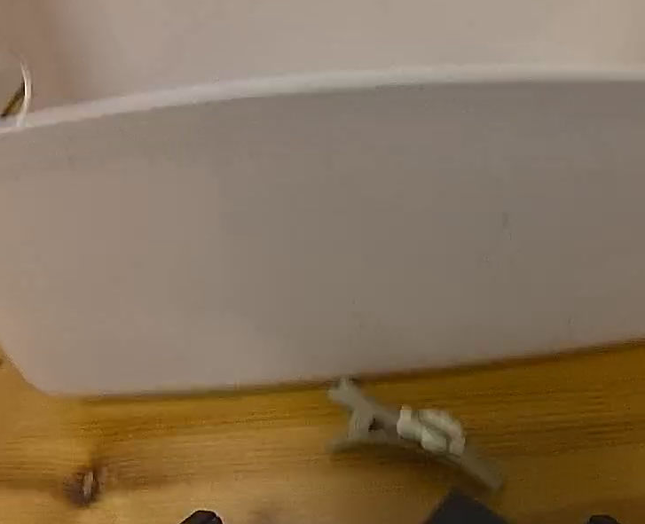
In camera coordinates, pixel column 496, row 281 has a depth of 7.1 inches.
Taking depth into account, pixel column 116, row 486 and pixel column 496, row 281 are 5.3 inches apart.
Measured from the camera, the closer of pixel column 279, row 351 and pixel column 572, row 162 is pixel column 572, row 162.
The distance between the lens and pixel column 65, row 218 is 6.0 inches.
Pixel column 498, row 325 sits 7.7 inches from the camera.
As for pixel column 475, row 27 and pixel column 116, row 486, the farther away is pixel column 475, row 27.
